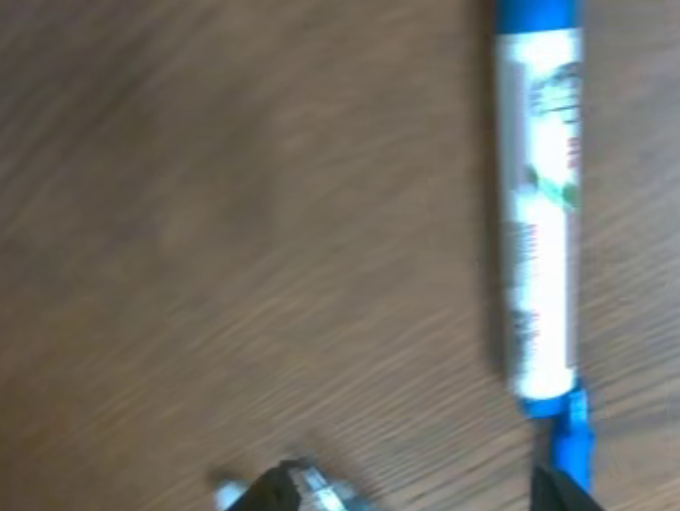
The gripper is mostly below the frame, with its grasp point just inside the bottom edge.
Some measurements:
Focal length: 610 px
The alignment correction needed for the blue cap at x=543, y=0 in the tool frame is 3 centimetres right and 7 centimetres up.
The forward distance from the fingertips along the gripper's pointing direction to the blue-capped whiteboard marker is 7 centimetres.
To line the gripper up with the blue-capped whiteboard marker, it needs to move 3 centimetres right.
In the gripper's forward direction, the gap from the tips to the blue cap at x=543, y=0 measures 7 centimetres.
